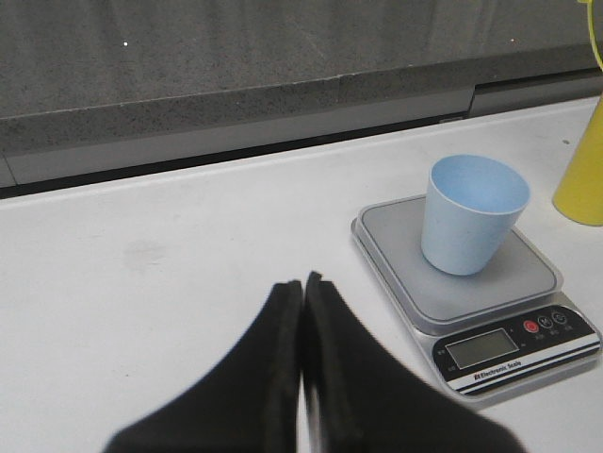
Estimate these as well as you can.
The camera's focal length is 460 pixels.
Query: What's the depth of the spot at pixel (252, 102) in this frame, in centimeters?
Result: 53.3 cm
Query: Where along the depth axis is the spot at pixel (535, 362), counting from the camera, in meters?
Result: 0.358 m
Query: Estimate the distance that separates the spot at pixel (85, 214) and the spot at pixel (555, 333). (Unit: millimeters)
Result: 462 mm
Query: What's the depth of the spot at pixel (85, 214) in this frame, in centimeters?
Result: 49.7 cm
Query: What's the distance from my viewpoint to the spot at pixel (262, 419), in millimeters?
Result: 61 mm
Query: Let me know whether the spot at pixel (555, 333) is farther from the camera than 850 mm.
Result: nope
